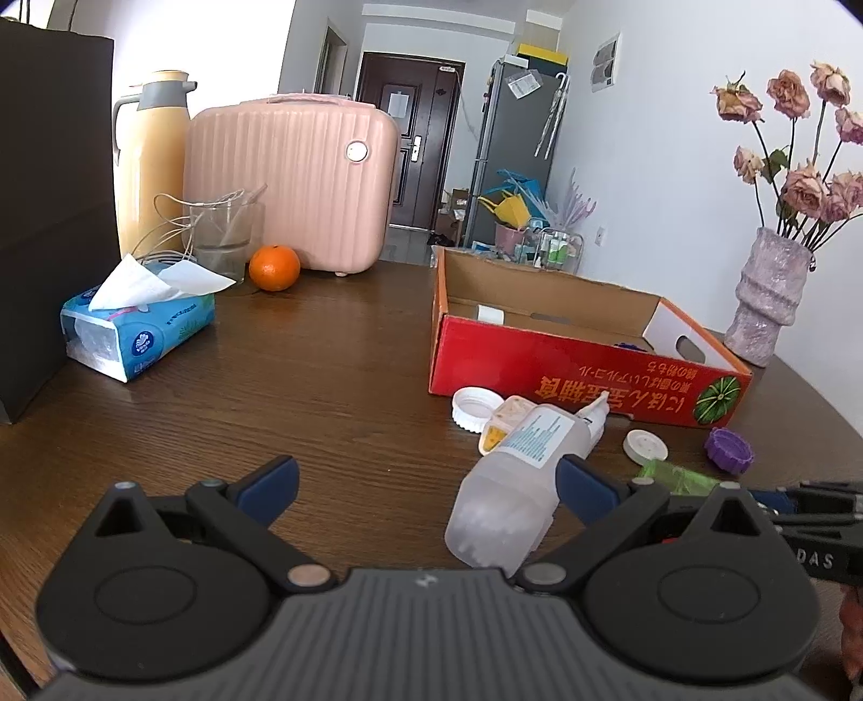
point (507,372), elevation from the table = 3 cm.
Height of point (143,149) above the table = 18 cm.
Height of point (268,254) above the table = 4 cm.
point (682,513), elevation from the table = 13 cm.
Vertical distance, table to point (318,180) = 13 cm.
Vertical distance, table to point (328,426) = 0 cm.
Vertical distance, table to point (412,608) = 13 cm.
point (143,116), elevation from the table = 23 cm.
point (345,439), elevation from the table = 0 cm.
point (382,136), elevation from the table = 20 cm.
